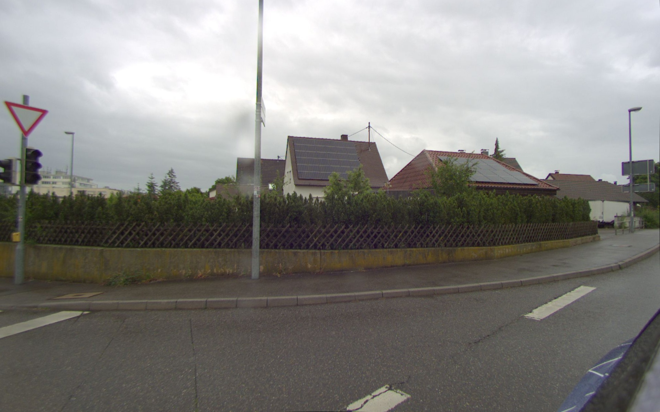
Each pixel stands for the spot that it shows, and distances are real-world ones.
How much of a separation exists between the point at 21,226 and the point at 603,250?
55.2ft

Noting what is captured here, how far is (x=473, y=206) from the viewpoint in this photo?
9249 mm

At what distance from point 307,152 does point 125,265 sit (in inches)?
1010

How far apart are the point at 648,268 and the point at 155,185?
41506mm

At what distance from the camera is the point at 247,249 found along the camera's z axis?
7773mm

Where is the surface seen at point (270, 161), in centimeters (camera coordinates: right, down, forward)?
(-866, -619, 5383)

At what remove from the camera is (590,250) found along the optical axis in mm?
10715

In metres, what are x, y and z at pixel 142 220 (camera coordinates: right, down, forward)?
(-4.25, 0.41, 7.92)

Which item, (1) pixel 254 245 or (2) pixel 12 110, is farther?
(2) pixel 12 110

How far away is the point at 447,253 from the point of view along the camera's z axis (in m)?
8.79

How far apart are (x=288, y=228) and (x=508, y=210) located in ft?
23.0

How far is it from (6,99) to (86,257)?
372cm

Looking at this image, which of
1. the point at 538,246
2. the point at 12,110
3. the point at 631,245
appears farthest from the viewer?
the point at 631,245

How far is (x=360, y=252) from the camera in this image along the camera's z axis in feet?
26.3

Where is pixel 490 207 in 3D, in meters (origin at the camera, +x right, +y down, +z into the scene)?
(4.72, 0.16, 9.76)

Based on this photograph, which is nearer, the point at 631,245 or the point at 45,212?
the point at 45,212

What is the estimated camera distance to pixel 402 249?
27.5 ft

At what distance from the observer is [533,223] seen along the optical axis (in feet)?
35.2

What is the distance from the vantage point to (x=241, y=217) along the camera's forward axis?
8.19 meters

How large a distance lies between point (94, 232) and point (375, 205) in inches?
272

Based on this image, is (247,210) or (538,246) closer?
(247,210)

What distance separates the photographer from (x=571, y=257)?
946 centimetres

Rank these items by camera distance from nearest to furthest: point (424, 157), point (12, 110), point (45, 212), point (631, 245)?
point (12, 110), point (45, 212), point (631, 245), point (424, 157)
